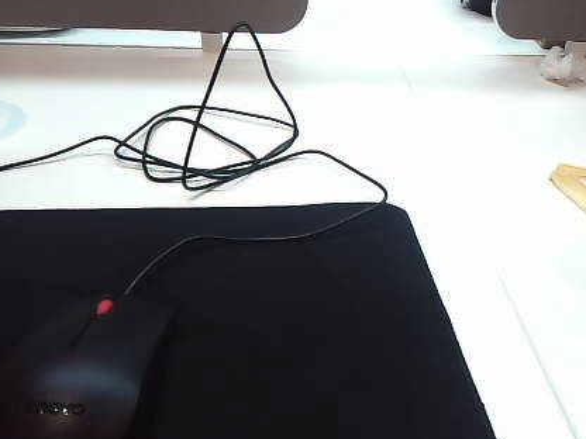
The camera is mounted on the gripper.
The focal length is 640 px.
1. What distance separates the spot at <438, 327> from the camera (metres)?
0.32 m.
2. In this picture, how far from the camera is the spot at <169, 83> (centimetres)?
61 cm.
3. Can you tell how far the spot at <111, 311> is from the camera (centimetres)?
30 cm.
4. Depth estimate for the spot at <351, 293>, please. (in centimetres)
34 cm.
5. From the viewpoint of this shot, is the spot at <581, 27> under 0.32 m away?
No.
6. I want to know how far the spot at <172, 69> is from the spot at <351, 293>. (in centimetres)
39 cm.
